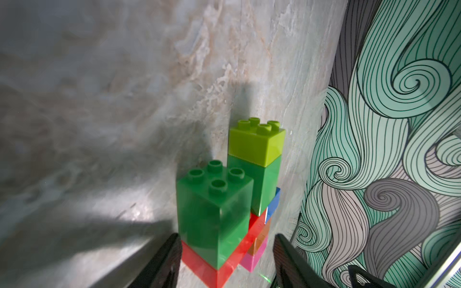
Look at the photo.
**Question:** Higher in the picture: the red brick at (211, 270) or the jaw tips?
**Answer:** the jaw tips

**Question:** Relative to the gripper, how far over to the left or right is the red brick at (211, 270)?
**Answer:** left 9 millimeters

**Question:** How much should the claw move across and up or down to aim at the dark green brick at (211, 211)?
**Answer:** left 8 millimeters / up 27 millimeters

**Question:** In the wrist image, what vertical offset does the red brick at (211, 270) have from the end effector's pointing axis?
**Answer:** down 9 millimeters

